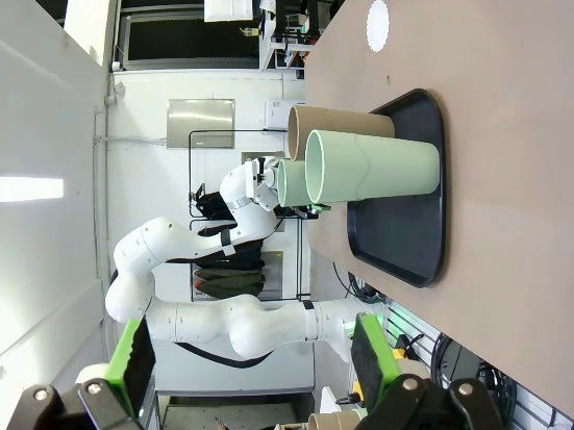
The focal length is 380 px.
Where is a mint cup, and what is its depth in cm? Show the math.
Position in the image: (350, 166)
Endpoints: (372, 136), (372, 197)
Apparent size = 197 - 136 = 61 px
Physical size ≈ 7.0 cm
Depth = focal length · physical size / apparent size = 380 · 7.0 / 61 = 43.6 cm
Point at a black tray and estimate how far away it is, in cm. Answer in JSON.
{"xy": [394, 232], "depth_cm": 55.6}
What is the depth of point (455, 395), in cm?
8.9
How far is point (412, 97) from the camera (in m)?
0.46
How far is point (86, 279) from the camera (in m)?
3.88
